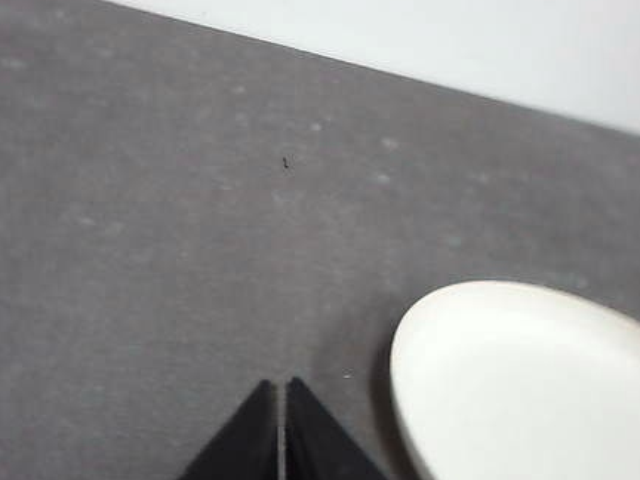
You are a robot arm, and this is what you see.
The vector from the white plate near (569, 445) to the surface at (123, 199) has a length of 26.7 cm.
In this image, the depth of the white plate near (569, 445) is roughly 32.0 cm.
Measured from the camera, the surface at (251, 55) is 66.2 cm away.
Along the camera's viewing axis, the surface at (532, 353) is 37.2 cm out.
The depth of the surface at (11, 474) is 22.6 cm.
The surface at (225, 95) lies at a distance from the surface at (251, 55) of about 11.8 cm.
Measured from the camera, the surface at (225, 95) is 56.1 cm away.
